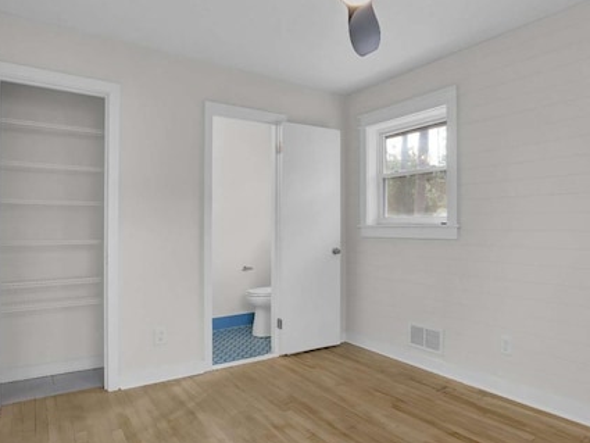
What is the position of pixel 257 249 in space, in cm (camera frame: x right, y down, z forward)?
(-45, 34, 540)

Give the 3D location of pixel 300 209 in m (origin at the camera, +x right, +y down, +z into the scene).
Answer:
(0.06, -0.11, 4.01)

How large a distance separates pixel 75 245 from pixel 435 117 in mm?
3133

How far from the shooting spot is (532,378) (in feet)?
9.09

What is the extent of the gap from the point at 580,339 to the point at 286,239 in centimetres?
236

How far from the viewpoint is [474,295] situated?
3152 mm

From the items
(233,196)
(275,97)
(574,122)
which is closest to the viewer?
(574,122)

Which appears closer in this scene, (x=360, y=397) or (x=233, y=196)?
(x=360, y=397)

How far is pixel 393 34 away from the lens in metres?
3.02

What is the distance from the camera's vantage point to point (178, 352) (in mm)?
3457

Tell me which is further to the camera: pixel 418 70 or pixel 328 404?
pixel 418 70

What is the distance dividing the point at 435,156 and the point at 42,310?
11.1 ft

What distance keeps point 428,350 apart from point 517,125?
6.14 feet

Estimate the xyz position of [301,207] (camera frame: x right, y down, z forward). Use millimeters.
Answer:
(73, -127, 4021)

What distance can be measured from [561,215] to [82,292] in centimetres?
362

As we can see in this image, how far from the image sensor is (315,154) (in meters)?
4.12

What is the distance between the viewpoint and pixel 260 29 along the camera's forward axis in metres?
3.02

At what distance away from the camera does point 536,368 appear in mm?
2749

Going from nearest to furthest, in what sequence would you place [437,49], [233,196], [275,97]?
[437,49] → [275,97] → [233,196]

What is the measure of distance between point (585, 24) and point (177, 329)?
3474mm

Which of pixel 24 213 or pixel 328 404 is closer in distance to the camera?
pixel 328 404

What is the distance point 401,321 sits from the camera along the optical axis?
3.76m

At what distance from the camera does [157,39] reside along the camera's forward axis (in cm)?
323
